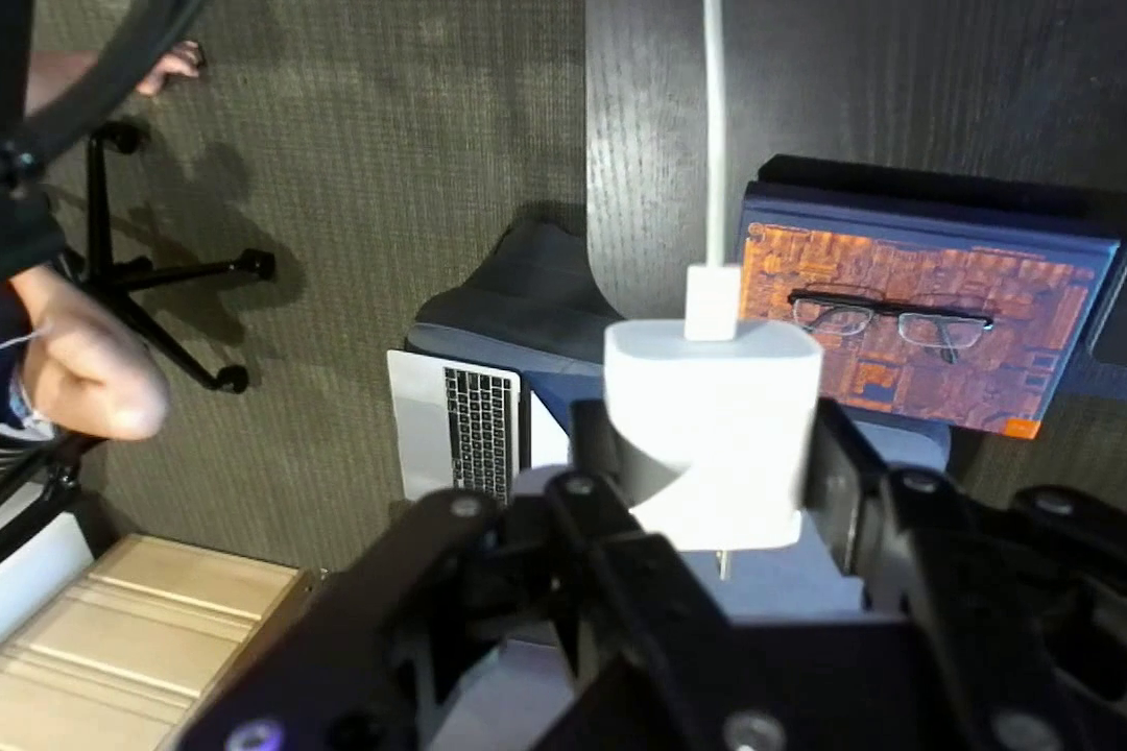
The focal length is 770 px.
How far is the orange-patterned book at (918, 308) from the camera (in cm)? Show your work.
Actual size: about 15.8 cm
Endpoints: (905, 414), (932, 205)
Size in the image = sqrt((932 - 905)^2 + (414 - 205)^2) = 211 px
Depth = focal length * actual size / size in the image = 770 * 15.8 / 211 = 57.7 cm
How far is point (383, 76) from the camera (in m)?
1.395
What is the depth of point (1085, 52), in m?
0.481
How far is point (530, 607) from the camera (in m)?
0.119
